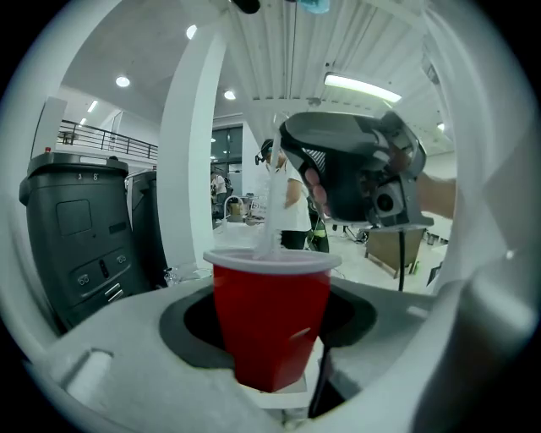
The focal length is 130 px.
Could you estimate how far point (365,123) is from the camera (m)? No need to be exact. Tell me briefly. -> Somewhere near 0.08 m.
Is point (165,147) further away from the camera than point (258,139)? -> No.
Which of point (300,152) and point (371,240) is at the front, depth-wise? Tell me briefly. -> Point (300,152), I think.
